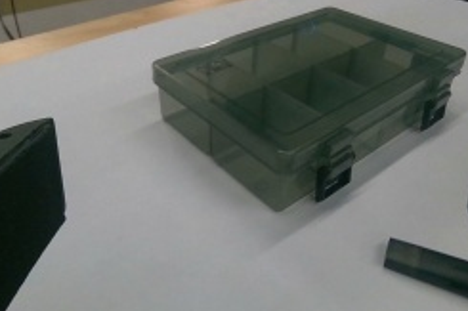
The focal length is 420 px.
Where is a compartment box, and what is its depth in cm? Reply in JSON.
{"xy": [287, 98], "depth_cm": 26.4}
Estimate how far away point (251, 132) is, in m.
0.229
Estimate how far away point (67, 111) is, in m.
0.325
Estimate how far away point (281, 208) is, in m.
0.238
